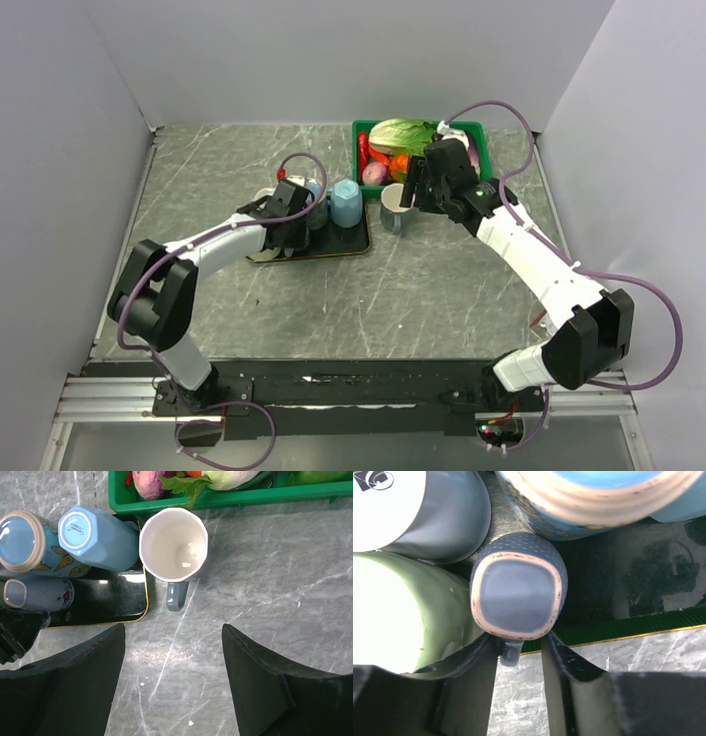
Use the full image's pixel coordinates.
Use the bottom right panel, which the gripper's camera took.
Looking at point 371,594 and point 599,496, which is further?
point 371,594

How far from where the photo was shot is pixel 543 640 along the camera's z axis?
120mm

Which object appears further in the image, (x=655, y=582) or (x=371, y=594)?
(x=655, y=582)

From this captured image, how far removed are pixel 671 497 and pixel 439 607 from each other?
0.349ft

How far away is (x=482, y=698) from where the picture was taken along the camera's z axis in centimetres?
9.6

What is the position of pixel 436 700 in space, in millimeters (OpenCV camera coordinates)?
(-22, 23, 52)

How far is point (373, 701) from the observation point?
0.113 feet

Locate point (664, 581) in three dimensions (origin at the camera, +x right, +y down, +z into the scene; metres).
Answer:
(0.121, -0.021, 0.191)

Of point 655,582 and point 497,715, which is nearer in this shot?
point 655,582

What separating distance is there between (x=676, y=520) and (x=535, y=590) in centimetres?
14.0

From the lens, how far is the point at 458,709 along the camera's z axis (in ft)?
0.215

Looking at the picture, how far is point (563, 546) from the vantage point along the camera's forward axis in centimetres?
18.4

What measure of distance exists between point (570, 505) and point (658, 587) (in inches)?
6.28

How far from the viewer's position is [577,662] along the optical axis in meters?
0.085

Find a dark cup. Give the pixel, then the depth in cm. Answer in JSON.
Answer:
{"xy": [517, 592], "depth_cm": 10.0}

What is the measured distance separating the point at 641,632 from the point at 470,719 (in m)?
0.156

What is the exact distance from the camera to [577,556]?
0.187 meters

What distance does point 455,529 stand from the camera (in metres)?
0.127
